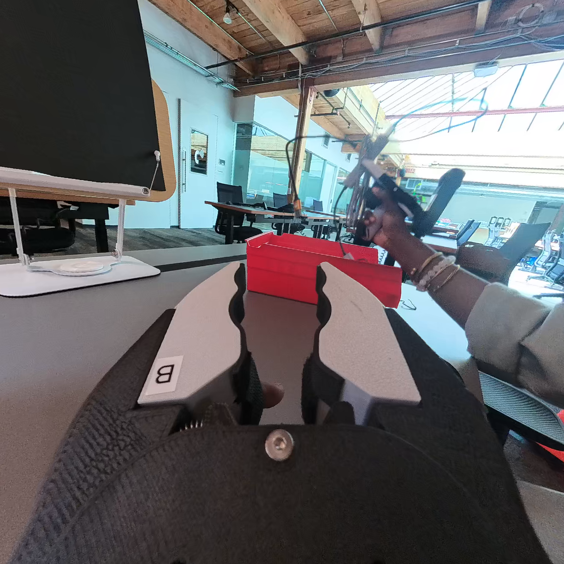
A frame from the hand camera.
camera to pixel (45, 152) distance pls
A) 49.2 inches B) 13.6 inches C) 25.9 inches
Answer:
B
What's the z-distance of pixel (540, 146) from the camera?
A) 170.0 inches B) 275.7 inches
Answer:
A
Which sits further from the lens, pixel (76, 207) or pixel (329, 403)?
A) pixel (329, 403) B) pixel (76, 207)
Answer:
B
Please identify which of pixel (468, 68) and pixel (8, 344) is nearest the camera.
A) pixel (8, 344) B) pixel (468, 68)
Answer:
A
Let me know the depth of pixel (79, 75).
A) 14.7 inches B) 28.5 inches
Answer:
A
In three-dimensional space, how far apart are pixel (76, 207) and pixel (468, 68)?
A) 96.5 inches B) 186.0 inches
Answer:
B
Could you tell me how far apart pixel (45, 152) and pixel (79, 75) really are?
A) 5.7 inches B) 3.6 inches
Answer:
A
